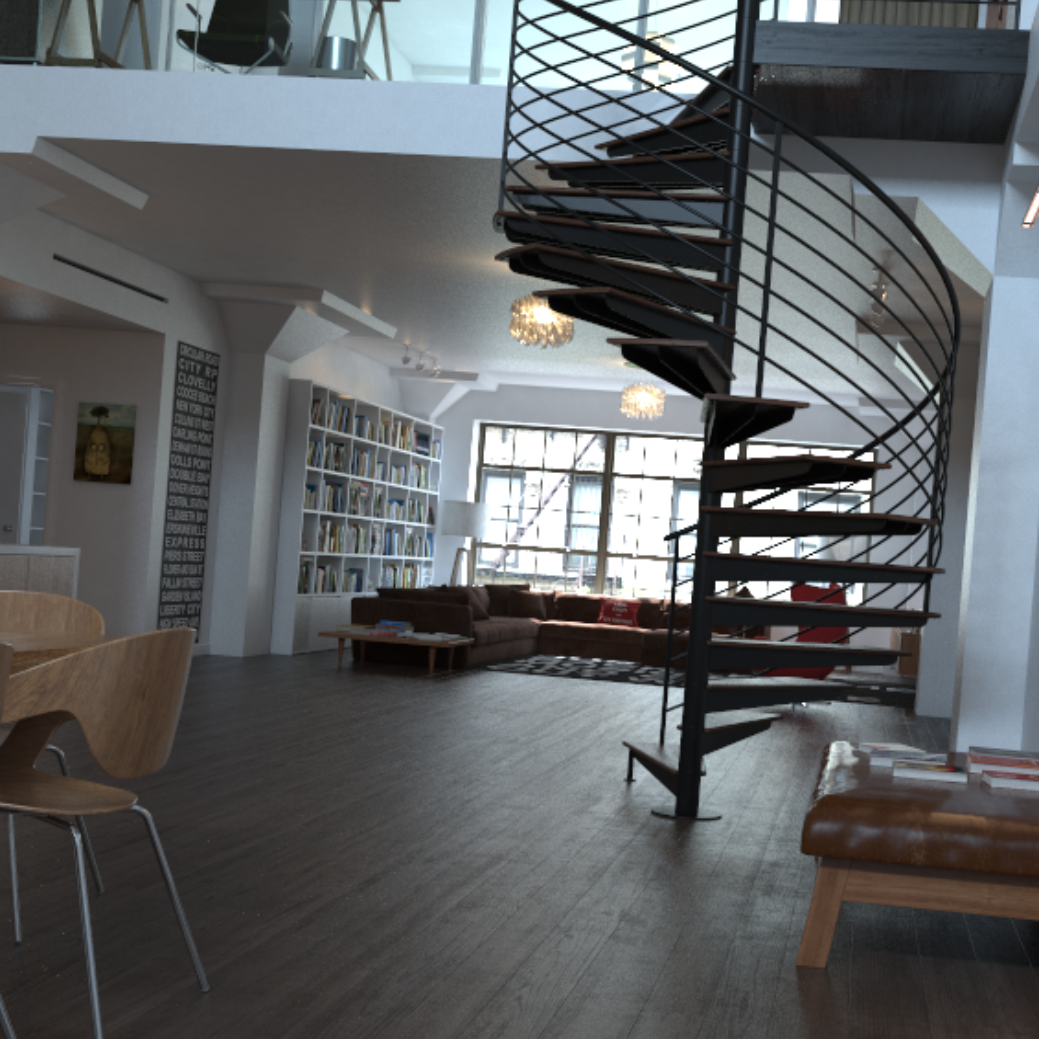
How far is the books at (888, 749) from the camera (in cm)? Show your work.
Edges: (858, 747), (926, 753)
Real size ≈ 23.8 cm
Apparent size = √((926 − 858)² + (753 − 747)²) = 68 px
Focal length ≈ 1630 px
Distance from the camera = focal length × real size ÷ apparent size = 1630 × 23.8 ÷ 68 = 570.5 cm
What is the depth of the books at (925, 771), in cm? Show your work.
Edges: (892, 768), (967, 774)
Real size ≈ 23.2 cm
Apparent size = √((967 − 892)² + (774 − 768)²) = 75 px
Distance from the camera = focal length × real size ÷ apparent size = 1630 × 23.2 ÷ 75 = 504.2 cm
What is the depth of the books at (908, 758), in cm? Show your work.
Edges: (870, 756), (947, 758)
Real size ≈ 25.4 cm
Apparent size = √((947 − 870)² + (758 − 756)²) = 77 px
Distance from the camera = focal length × real size ÷ apparent size = 1630 × 25.4 ÷ 77 = 537.7 cm
